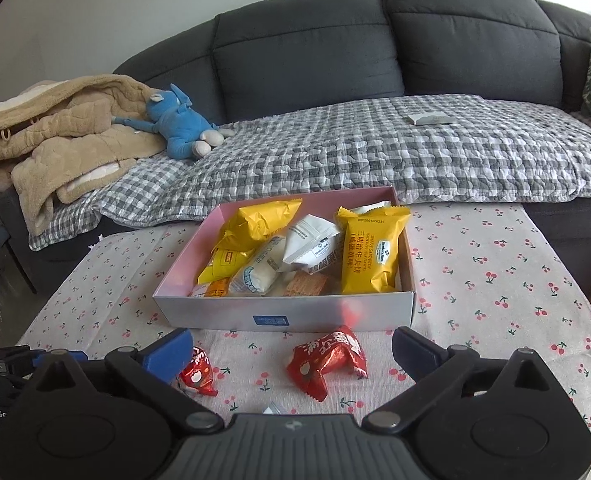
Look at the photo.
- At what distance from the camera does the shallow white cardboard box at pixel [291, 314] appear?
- 10.3 inches.
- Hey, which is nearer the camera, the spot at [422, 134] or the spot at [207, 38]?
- The spot at [422, 134].
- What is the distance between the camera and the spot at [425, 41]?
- 27.8 inches.
